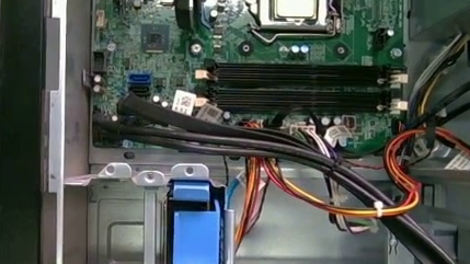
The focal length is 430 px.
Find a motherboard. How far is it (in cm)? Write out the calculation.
Pixel: (245, 6)
Opposite edges: (93, 17), (402, 23)
Size in the image = √((402 - 93)² + (23 - 17)²) = 309 px
True size ≈ 24.2 cm
Distance = focal length · true size / size in the image = 430 · 24.2 / 309 = 33.7 cm
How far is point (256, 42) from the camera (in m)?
0.338
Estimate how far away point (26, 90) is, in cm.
18.1
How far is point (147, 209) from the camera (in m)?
0.202
